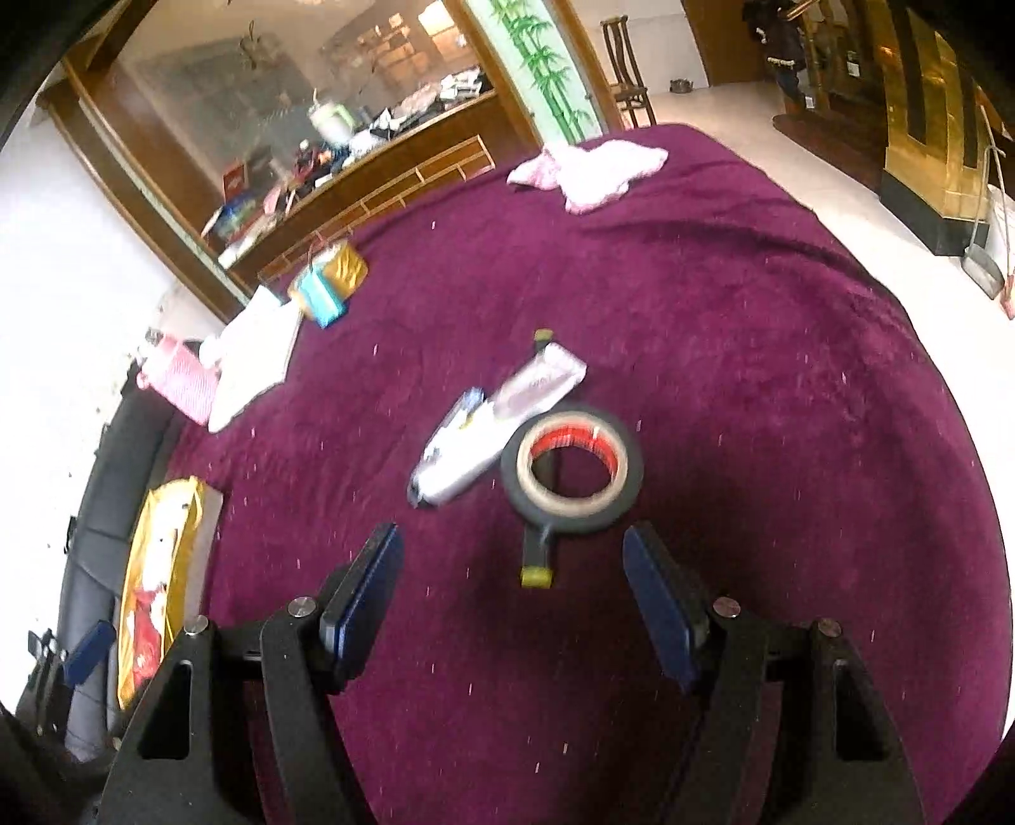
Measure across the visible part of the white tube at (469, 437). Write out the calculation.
Physical size: about 11.8 cm
Opposite edges: (408, 496), (564, 348)
Size in the image = sqrt((564 - 408)^2 + (496 - 348)^2) = 215 px
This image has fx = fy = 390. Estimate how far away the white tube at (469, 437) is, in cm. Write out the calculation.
Depth = focal length * physical size / size in the image = 390 * 11.8 / 215 = 21.4 cm
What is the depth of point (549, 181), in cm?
38.8
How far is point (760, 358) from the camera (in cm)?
17.4
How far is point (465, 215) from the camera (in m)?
0.44
